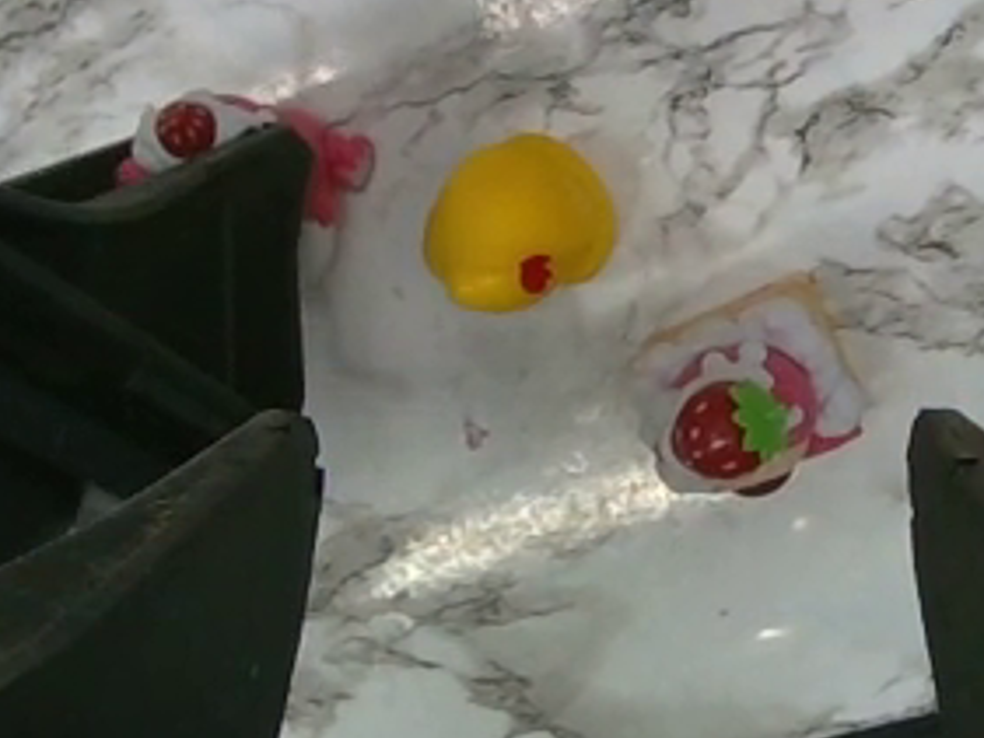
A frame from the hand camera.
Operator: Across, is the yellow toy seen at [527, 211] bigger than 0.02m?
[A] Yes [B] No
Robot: [A]
